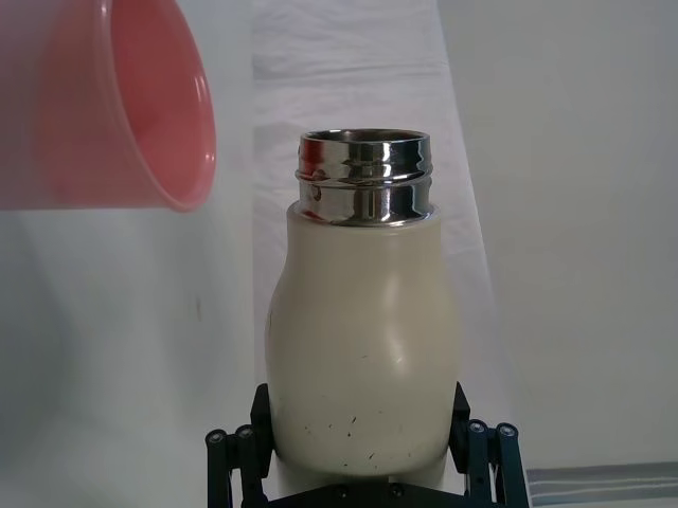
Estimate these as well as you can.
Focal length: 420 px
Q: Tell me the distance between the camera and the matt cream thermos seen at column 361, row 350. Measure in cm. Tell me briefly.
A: 13.0 cm or so.
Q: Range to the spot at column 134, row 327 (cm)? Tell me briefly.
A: 24.0 cm.
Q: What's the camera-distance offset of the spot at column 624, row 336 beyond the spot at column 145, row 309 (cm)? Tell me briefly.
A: Around 49.0 cm deeper.
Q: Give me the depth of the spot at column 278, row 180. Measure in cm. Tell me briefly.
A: I'd say 62.0 cm.
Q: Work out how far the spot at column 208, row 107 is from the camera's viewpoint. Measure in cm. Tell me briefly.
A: The spot at column 208, row 107 sits about 15.4 cm away.
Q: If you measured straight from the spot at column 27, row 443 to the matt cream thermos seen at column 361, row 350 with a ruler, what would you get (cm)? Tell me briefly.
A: I'd say 13.7 cm.
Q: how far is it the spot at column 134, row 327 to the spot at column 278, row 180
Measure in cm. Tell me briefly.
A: I get 41.3 cm.
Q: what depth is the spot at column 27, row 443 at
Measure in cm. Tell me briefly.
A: I'd say 15.8 cm.
